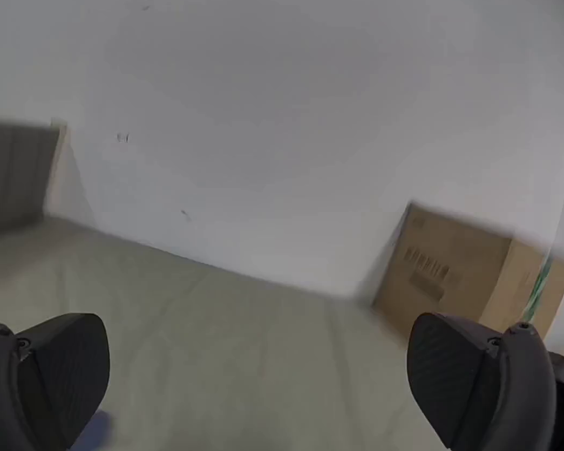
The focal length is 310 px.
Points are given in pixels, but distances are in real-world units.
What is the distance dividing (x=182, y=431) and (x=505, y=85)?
1.948 m

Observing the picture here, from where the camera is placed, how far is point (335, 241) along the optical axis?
1301 millimetres

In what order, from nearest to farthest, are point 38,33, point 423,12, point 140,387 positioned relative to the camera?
point 140,387 < point 38,33 < point 423,12

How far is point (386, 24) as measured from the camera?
43.83 inches

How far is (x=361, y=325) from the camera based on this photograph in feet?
3.749

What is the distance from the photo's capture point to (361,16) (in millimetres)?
1091

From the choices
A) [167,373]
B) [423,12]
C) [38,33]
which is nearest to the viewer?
[167,373]

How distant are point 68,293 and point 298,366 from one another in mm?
595

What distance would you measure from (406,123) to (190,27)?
39.37 inches

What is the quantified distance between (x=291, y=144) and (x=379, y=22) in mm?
692

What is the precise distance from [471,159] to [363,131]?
2.071ft

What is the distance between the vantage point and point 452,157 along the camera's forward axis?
131.3 centimetres

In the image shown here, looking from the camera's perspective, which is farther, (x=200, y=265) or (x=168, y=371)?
(x=200, y=265)

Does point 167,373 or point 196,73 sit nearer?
point 167,373

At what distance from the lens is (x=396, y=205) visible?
1.319 meters

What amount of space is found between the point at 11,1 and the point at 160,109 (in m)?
1.015

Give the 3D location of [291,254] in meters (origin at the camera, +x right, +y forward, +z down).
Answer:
(0.041, 1.274, 0.120)

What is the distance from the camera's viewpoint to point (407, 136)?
125.0 centimetres

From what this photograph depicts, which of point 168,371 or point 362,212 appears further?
point 362,212

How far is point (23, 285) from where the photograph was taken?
0.549 meters

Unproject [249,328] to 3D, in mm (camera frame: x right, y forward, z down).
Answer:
(-89, 843, 295)

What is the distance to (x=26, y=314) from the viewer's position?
47.3 centimetres

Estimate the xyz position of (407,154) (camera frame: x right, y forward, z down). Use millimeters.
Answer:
(560, 1270, -302)
